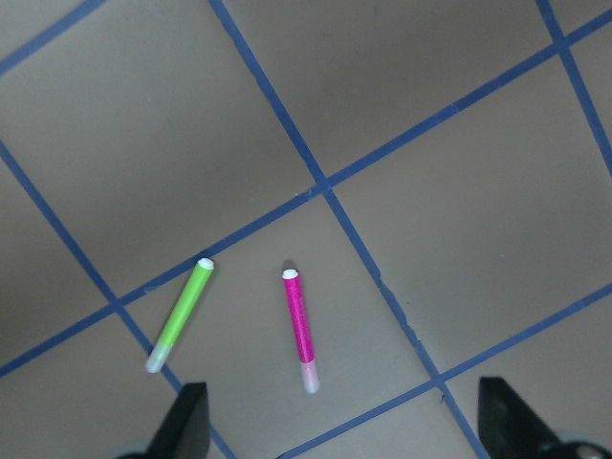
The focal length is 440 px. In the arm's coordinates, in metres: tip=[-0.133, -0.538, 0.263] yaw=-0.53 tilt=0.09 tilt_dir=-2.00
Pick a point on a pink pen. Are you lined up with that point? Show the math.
Pink pen: pixel (290, 274)
Going straight down, the gripper lands at: (318, 235)
Gap right in the image: about -0.028 m
Gap up in the image: about -0.037 m
Image right, in the arm's axes = (cos(yaw), sin(yaw)) = (cos(-0.53), sin(-0.53)) = (0.863, -0.506)
Image up, in the arm's axes = (-sin(yaw), cos(yaw)) = (0.506, 0.863)
Move = gap right * image right + gap up * image up = -0.028 * (0.863, -0.506) + (-0.037) * (0.506, 0.863) = (-0.043, -0.018) m
Target = tip + move = (-0.133, -0.538) + (-0.043, -0.018) = (-0.176, -0.556) m
Distance to move = sqrt((-0.043)^2 + (-0.018)^2) = 0.047 m
Lined up (within 0.02 m)? 0.047 >= 0.02, so no
